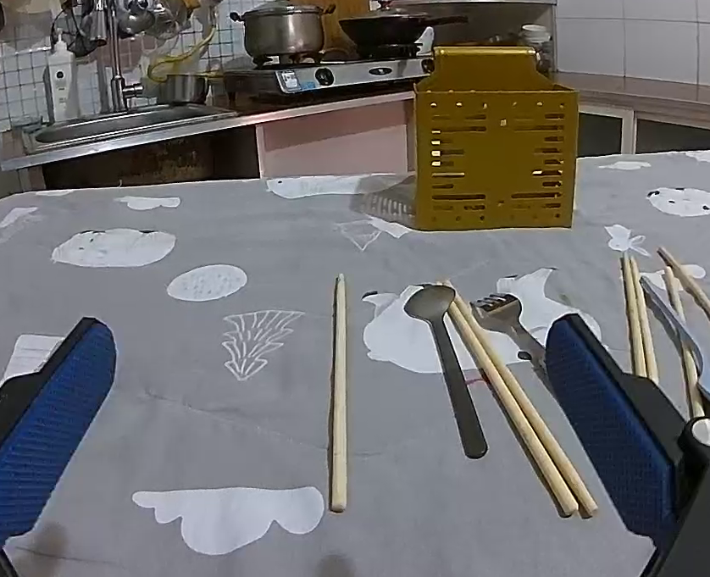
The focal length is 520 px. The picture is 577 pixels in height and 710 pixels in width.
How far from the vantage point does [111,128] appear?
48.43 inches

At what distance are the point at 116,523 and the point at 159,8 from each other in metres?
1.60

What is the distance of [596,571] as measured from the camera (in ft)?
0.53

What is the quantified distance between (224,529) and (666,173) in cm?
64.3

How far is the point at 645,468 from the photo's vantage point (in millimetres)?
71

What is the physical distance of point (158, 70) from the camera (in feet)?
4.79

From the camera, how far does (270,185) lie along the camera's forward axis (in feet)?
1.95

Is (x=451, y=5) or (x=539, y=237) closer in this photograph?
(x=539, y=237)

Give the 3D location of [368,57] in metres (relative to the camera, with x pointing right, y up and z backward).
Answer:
(0.053, 0.777, -1.651)

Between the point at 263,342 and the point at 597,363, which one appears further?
the point at 263,342

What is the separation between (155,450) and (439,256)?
0.28 meters

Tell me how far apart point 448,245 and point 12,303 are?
363 mm

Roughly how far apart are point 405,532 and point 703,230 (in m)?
0.41

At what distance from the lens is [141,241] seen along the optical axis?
0.46 m

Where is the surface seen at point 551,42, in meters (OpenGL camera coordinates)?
(0.864, 1.011, -1.958)

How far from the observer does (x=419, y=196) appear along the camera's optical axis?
471mm

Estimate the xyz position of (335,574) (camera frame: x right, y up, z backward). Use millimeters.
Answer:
(-5, -109, -177)

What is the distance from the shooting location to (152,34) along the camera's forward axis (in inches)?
55.55

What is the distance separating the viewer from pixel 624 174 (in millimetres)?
589

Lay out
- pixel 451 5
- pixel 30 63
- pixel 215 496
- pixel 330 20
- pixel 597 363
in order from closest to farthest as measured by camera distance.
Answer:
pixel 597 363
pixel 215 496
pixel 30 63
pixel 330 20
pixel 451 5

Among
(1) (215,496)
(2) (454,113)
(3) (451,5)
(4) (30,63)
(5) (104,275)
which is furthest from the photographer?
(3) (451,5)

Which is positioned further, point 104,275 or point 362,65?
point 362,65

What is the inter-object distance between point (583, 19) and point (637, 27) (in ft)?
0.85
